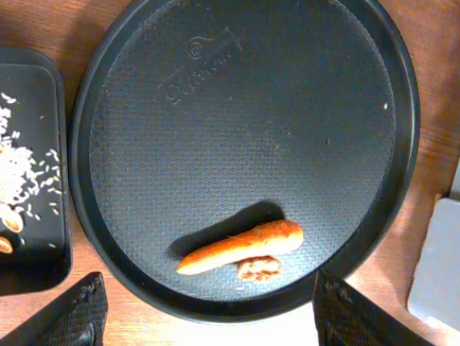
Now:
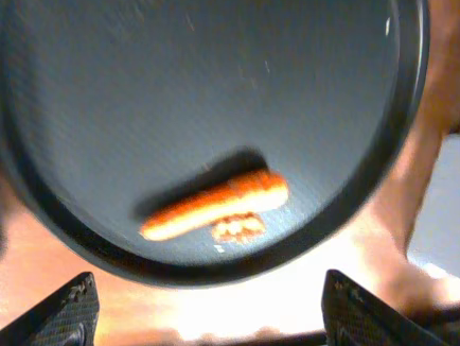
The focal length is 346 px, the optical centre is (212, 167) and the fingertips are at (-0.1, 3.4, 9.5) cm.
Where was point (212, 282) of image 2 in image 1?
[230, 319]
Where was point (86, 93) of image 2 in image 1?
[146, 150]
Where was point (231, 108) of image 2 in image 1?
[259, 168]
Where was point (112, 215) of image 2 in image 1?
[153, 252]
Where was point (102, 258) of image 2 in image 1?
[139, 288]
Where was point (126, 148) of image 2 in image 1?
[173, 197]
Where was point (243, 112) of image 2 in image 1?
[269, 172]
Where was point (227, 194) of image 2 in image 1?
[252, 239]
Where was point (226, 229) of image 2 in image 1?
[248, 269]
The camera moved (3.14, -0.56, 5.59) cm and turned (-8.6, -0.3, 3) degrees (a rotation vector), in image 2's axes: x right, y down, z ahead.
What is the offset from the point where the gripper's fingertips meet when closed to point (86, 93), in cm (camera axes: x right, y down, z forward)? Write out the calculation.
Match in image 1: (146, 150)
Lens distortion: small
With the camera's turn undone = (146, 150) rotated by (8.6, 0.3, -3) degrees = (145, 101)
Shift in x = 145 − 86 = 59 px
Pixels from centre = 145 − 212 = -67 px
Depth = (focal length × move right − pixels from centre × move ahead) / shift = (346 × 3.14 − (-67) × 5.59) / 59 = (1086.44 − (-374.53)) / 59 = 1460.97 / 59 = 24.8 cm
Right of the camera = (x − centre x) × depth / focal length = (86 − 212) × 24.8 / 346 = -9.0 cm
Down from the camera = (y − centre y) × depth / focal length = (93 − 167) × 24.8 / 346 = -5.3 cm
Offset = (right, down, depth) − fingertips = (-9.0, -5.3, 24.8) − (-0.1, 3.4, 9.5) = (-8.9, -8.7, 15.3) cm
Between the fingers? no
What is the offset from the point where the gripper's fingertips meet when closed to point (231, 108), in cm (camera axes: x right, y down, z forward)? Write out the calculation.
Match in image 1: (259, 168)
Lens distortion: small
With the camera's turn undone = (259, 168) rotated by (8.6, 0.3, -3) degrees = (260, 113)
Shift in x = 260 − 231 = 29 px
Pixels from centre = 260 − 212 = 48 px
Depth = (focal length × move right − pixels from centre × move ahead) / shift = (346 × 3.14 − 48 × 5.59) / 29 = (1086.44 − 268.32) / 29 = 818.12 / 29 = 28.2 cm
Right of the camera = (x − centre x) × depth / focal length = (231 − 212) × 28.2 / 346 = 1.5 cm
Down from the camera = (y − centre y) × depth / focal length = (108 − 167) × 28.2 / 346 = -4.8 cm
Offset = (right, down, depth) − fingertips = (1.5, -4.8, 28.2) − (-0.1, 3.4, 9.5) = (1.6, -8.2, 18.7) cm
Between the fingers? no
